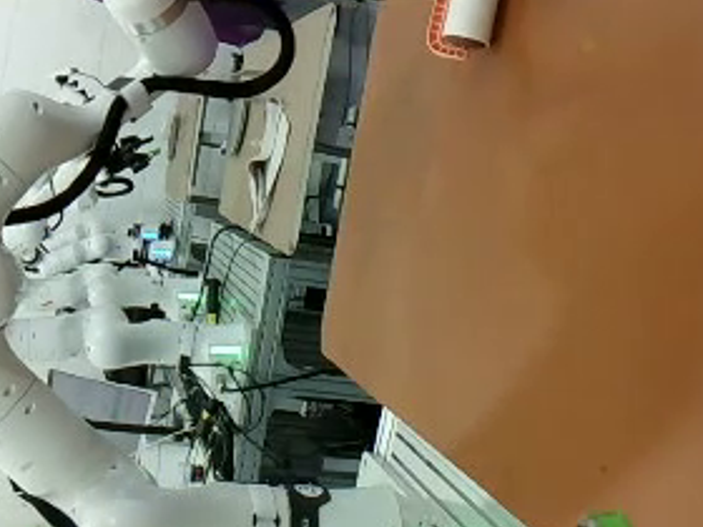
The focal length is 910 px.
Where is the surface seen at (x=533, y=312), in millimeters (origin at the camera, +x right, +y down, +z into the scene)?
(156, 41, 770)

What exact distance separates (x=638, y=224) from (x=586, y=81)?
0.521ft

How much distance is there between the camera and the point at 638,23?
665 mm

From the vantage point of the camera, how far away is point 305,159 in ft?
7.706

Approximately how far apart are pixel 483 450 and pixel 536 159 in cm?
27.0

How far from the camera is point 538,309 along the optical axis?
2.505 feet

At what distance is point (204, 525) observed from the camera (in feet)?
3.362

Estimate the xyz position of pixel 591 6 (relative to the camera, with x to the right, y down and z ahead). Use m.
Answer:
(0.205, -0.222, 0.743)

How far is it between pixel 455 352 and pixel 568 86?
30.3cm

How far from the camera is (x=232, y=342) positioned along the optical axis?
8.552 ft

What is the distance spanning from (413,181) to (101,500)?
21.04 inches

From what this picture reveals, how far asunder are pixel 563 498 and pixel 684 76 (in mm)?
327

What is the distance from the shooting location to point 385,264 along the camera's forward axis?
117.7cm

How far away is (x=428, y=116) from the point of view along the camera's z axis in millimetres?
1109

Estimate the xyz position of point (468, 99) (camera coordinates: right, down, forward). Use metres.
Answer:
(0.128, -0.182, 0.986)

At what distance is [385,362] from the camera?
111.5cm

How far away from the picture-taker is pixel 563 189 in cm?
75.2

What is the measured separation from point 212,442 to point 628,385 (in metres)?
2.138
